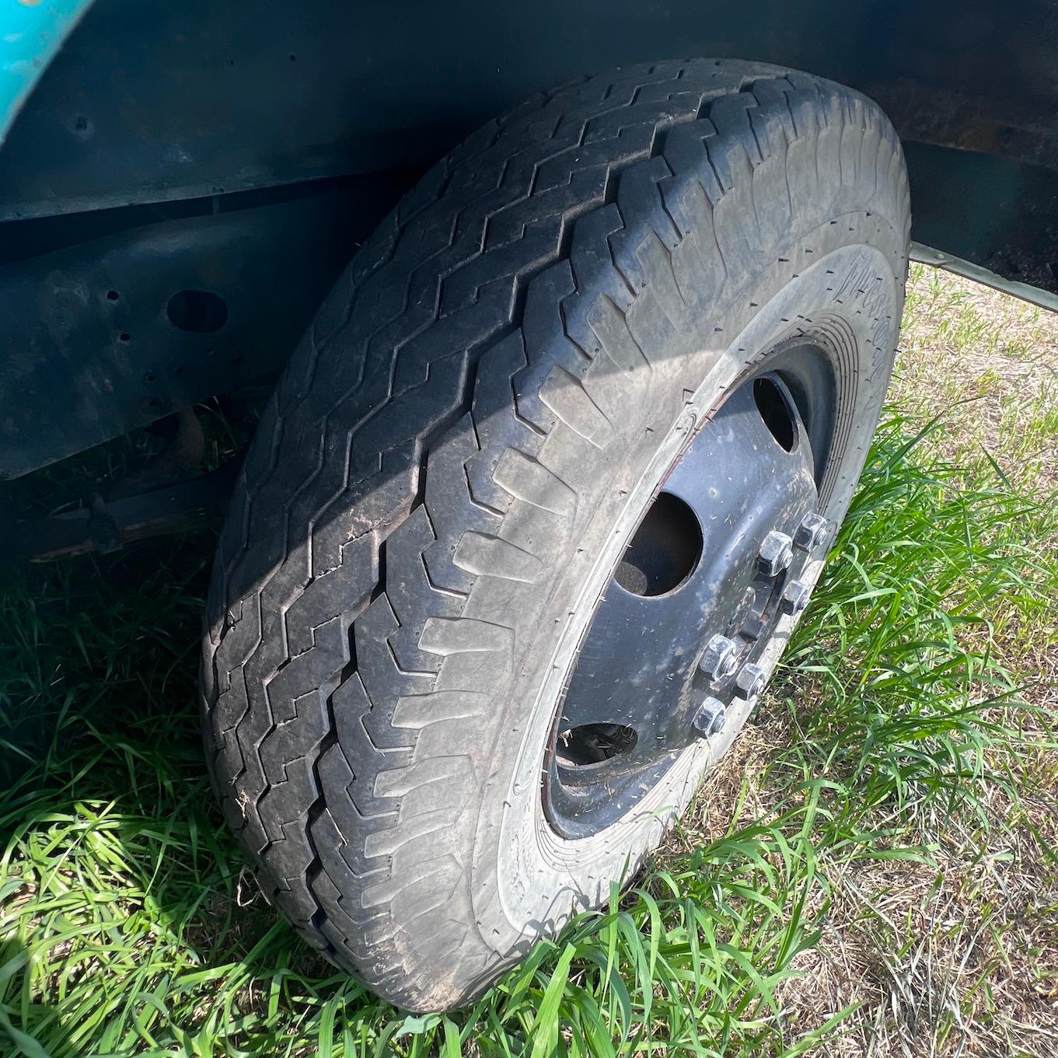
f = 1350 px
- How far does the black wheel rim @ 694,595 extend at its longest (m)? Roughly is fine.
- I'd guess 0.45 m.
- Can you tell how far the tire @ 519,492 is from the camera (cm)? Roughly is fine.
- I'd estimate 85 cm.
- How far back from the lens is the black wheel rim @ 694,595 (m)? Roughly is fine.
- The camera is 1.08 m from the black wheel rim @ 694,595.
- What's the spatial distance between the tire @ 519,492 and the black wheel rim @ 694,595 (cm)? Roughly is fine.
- Best guess: 28 cm.
